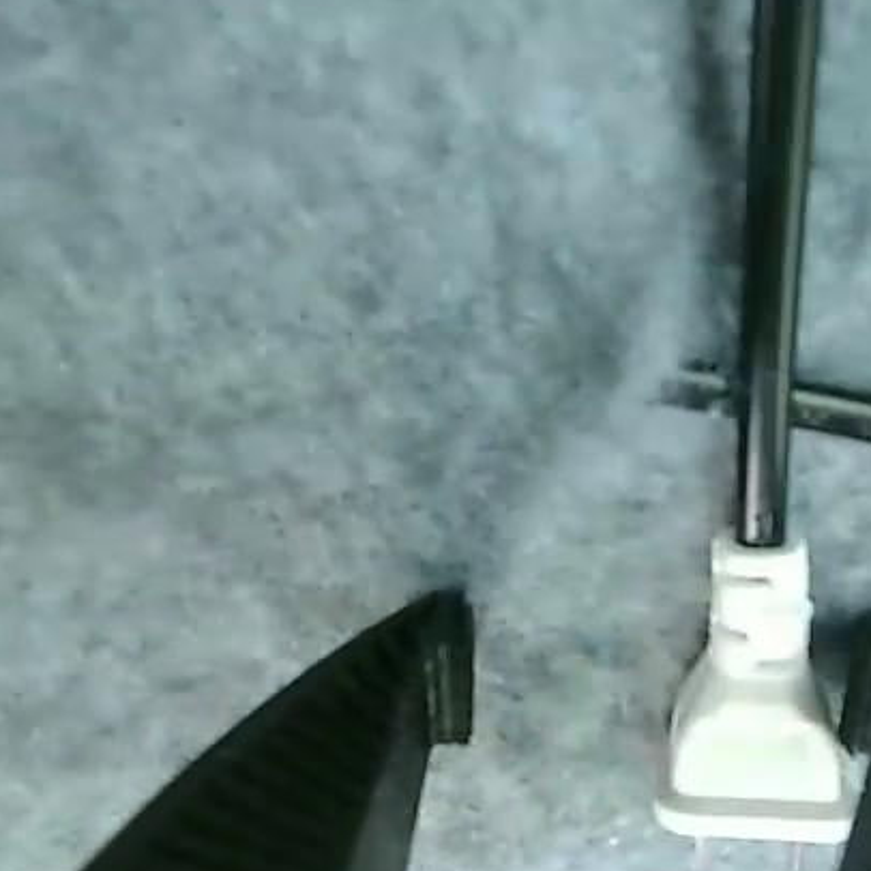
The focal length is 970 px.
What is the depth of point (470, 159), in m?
0.10
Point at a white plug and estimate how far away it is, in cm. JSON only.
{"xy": [754, 769], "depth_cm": 11.7}
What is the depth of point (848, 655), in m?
0.13
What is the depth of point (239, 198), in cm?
10.3
